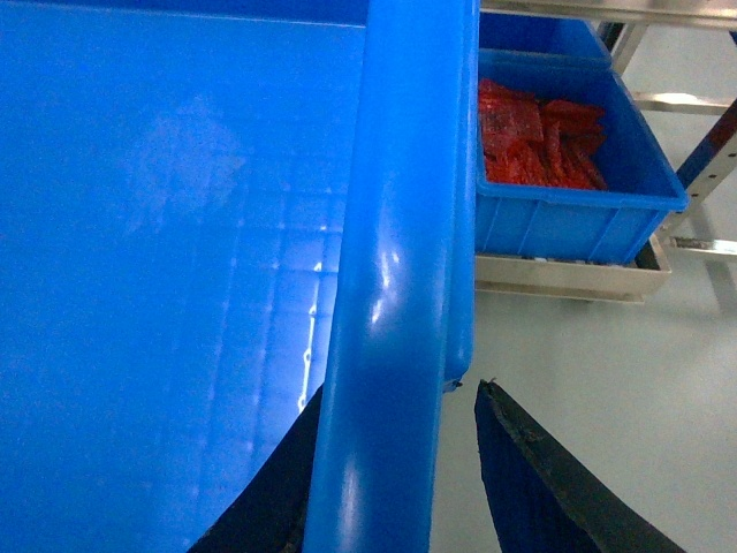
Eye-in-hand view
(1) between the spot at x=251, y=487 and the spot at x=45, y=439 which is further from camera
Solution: the spot at x=45, y=439
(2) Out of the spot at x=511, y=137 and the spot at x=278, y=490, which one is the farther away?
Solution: the spot at x=511, y=137
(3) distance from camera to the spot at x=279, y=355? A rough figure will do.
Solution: 22 centimeters
